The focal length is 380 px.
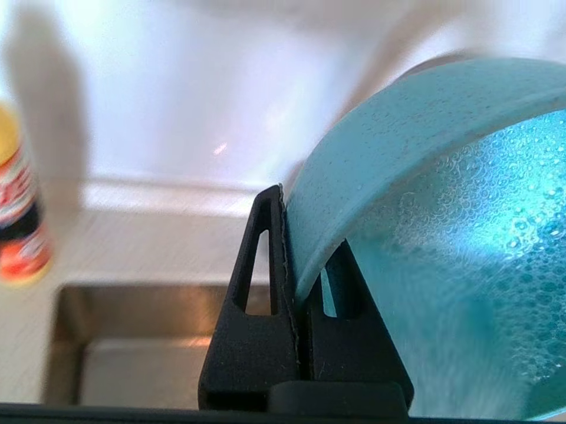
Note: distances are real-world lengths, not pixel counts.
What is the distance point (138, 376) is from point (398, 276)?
493mm

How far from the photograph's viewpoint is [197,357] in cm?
58.4

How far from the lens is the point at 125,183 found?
41.5cm

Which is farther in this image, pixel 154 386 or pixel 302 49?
pixel 154 386

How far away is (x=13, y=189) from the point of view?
0.252 meters

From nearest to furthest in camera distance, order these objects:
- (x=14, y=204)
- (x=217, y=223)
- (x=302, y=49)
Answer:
(x=14, y=204) < (x=302, y=49) < (x=217, y=223)

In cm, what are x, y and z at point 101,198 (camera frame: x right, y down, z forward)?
(-20.8, -1.6, 41.9)

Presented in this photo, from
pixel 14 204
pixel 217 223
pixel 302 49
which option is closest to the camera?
pixel 14 204

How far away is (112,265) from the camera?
1.309 feet

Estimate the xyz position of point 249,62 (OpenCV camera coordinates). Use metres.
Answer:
(-0.030, -0.133, 0.338)

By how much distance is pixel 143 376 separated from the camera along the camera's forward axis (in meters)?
0.542

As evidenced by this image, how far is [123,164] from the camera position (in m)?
0.398

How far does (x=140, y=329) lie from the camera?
52.6 cm

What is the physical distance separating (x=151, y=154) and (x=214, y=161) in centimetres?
6.8

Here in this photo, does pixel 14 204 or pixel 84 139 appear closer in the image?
pixel 14 204

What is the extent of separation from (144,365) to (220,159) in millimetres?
345

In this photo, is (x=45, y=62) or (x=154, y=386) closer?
(x=45, y=62)

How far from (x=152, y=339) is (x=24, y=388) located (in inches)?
10.29

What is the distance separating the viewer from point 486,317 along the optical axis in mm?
176

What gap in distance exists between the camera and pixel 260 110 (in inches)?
15.07

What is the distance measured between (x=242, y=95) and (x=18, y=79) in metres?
0.196

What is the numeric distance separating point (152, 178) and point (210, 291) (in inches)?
5.89

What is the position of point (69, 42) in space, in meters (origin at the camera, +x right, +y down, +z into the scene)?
(-0.171, -0.136, 0.290)
